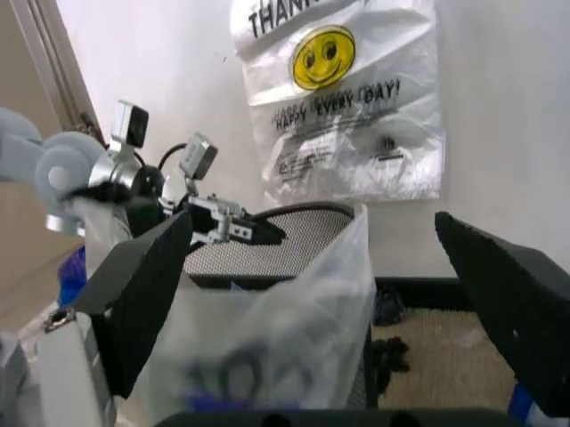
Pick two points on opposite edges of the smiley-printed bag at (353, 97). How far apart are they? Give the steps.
Actual size ≈ 32.2 cm
Endpoints: (248, 102), (438, 94)
Size in the image = √((438 - 248)² + (102 - 94)²) = 190 px
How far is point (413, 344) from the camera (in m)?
0.50
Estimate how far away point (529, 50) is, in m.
0.38
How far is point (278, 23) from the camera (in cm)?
47.1
